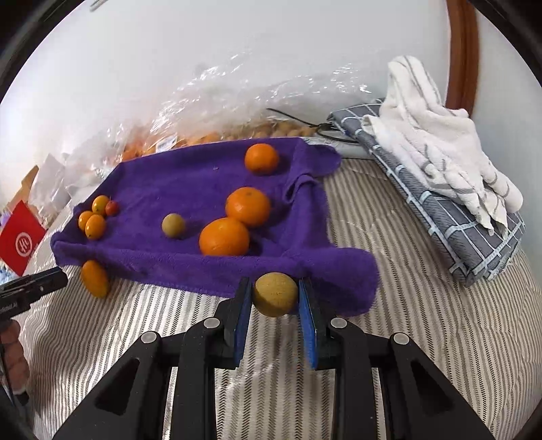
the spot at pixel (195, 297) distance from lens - 15.3 cm
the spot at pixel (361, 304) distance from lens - 13.1 cm
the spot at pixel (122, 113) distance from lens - 36.4 cm
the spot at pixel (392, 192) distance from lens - 22.5 cm
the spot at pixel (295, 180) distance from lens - 19.0 cm
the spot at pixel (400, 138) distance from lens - 19.2 cm
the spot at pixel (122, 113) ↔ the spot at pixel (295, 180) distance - 51.2 cm
